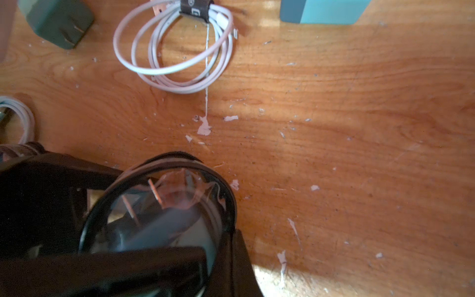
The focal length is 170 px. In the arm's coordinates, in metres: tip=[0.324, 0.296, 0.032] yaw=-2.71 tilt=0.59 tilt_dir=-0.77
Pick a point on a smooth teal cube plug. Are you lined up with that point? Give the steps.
Smooth teal cube plug: pixel (327, 11)
Going straight down, the gripper lands at: (239, 227)
Gap right in the picture ≈ 0.054 m
Gap up in the picture ≈ 0.123 m
Picture right, in the arm's axes = (cos(yaw), sin(yaw)) = (cos(-2.71), sin(-2.71)) = (-0.908, -0.418)
Picture up, in the arm's axes = (-sin(yaw), cos(yaw)) = (0.418, -0.908)
Move = gap right × picture right + gap up × picture up = 0.054 × (-0.908, -0.418) + 0.123 × (0.418, -0.908) = (0.002, -0.134) m
New position = tip + move = (0.324, 0.296) + (0.002, -0.134) = (0.326, 0.162) m
Length of the move = √(0.002² + (-0.134)²) = 0.134 m
Lined up (within 0.02 m)? 0.134 ≥ 0.02, so no
